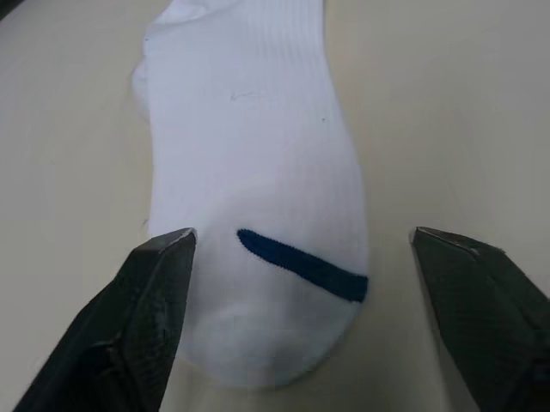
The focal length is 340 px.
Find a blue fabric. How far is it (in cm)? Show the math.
Pixel: (337, 281)
Endpoints: (240, 241), (366, 292)
Size in the image = √((366 − 240)² + (292 − 241)²) = 136 px
Actual size ≈ 4.0 cm
Depth = focal length × actual size ÷ size in the image = 340 × 4.0 ÷ 136 = 10.0 cm
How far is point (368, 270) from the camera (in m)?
0.099
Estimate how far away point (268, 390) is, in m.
0.091
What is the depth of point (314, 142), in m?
0.118
